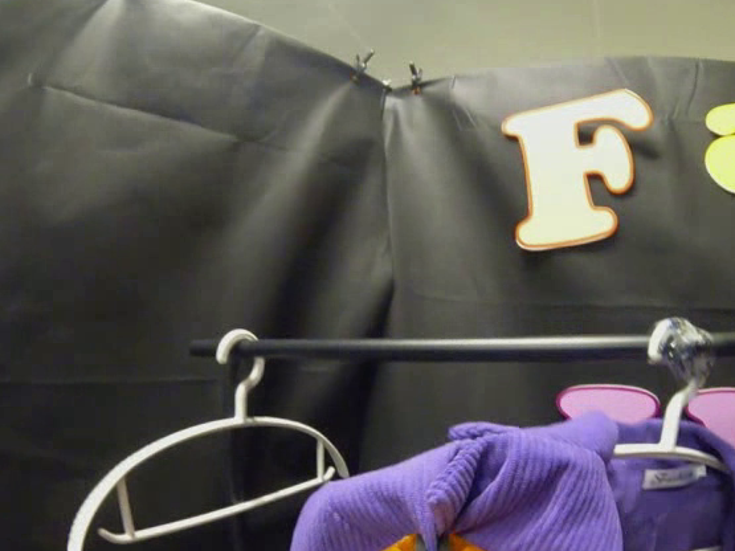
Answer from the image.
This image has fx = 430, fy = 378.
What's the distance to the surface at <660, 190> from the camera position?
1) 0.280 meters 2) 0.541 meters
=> 2
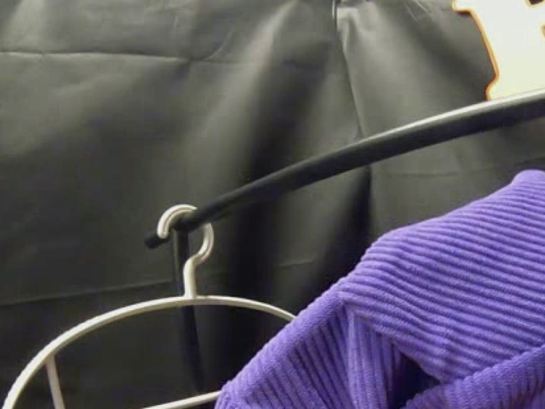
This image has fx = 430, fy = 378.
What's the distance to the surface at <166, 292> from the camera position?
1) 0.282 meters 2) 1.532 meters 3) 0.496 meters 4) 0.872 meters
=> 3
